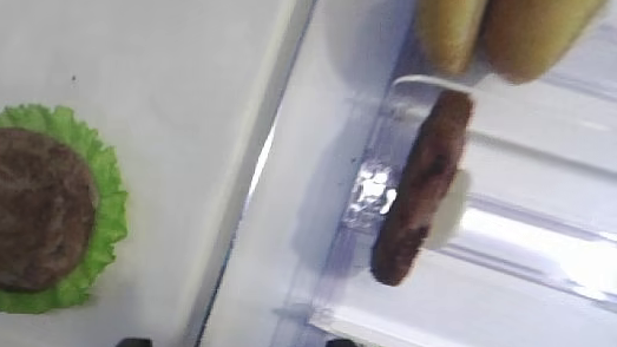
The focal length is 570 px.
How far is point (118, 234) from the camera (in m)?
0.32
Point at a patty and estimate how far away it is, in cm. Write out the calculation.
Pixel: (12, 196)
Opposite edges: (2, 289), (20, 129)
Span in the image = √((20 − 2)² + (289 − 129)²) = 161 px
True span ≈ 8.7 cm
Depth = focal length × true span ÷ span in the image = 570 × 8.7 ÷ 161 = 30.8 cm
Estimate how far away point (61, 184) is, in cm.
30.2
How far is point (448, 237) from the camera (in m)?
0.27
